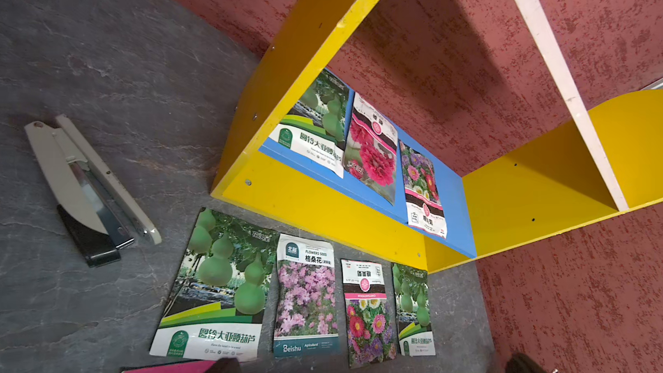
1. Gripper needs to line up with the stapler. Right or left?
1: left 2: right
1: left
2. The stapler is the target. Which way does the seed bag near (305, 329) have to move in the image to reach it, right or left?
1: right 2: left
2: left
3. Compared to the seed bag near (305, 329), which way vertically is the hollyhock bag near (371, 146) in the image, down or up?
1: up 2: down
1: up
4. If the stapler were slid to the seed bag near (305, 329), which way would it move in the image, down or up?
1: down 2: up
1: down
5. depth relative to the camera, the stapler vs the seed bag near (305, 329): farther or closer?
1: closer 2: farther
1: closer
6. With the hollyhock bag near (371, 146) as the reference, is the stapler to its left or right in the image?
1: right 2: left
2: left
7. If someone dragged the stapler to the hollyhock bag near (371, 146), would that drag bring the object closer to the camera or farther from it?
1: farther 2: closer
1: farther
